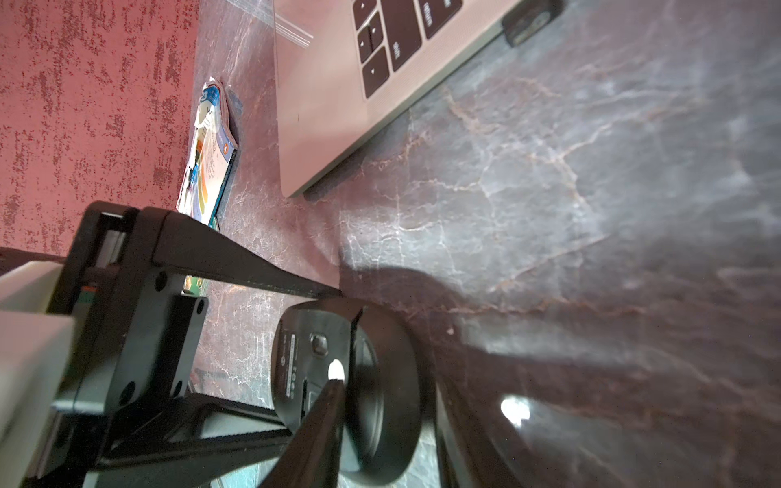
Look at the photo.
Q: Cutting a strip off one side of this photo to lose the laptop near [321, 105] but keep the wireless mouse receiver near [530, 19], which side should I cut, right or left? Format: JSON
A: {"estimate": "left"}
Q: If the camera fired its flash, would the wireless mouse receiver near [530, 19] catch less of that light than the laptop near [321, 105]? Format: JSON
A: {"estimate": "no"}
Q: If you swept your eyes up from the bottom edge of the picture, which of the upturned mouse near [380, 351] or the laptop near [321, 105] would you come to first? Format: JSON
A: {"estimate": "the upturned mouse"}
Q: Sweeping across the image from its left edge, which of the upturned mouse near [380, 351] or the wireless mouse receiver near [530, 19] would the gripper draw level with first? Format: JSON
A: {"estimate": "the upturned mouse"}
